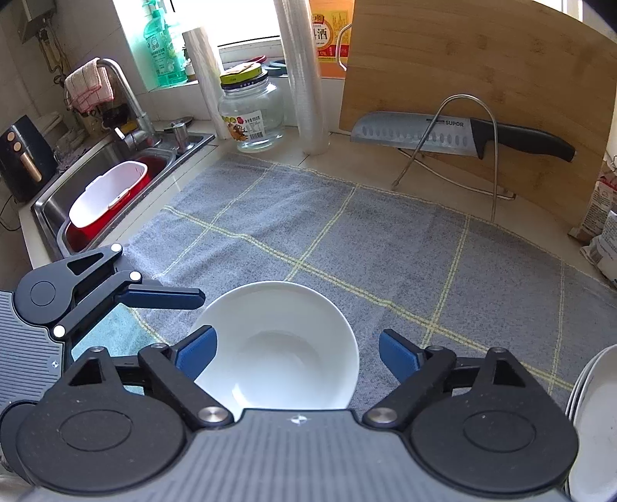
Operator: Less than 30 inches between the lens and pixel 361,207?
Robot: Yes
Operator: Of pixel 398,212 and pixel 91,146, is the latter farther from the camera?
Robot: Yes
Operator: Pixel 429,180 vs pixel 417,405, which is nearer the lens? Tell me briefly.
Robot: Pixel 417,405 is in front.
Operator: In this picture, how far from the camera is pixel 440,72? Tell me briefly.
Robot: The camera is 9.7 inches from pixel 440,72.
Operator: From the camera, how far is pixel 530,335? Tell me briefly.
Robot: That's 8.2 inches.
